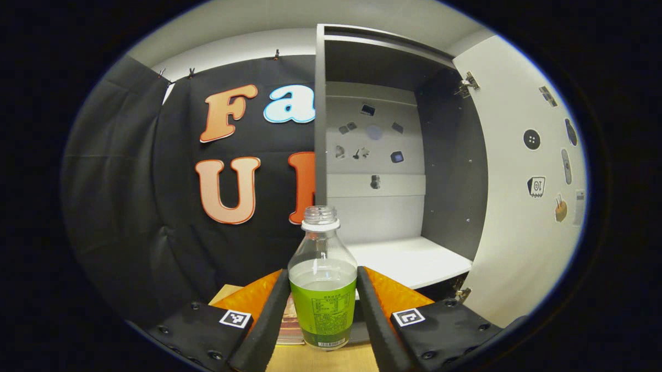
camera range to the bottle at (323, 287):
4 inches.
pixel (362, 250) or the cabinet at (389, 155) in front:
Pixel (362, 250).
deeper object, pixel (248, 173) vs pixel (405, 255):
Pixel (248, 173).
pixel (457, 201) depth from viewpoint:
16 inches.
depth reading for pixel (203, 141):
25 inches.
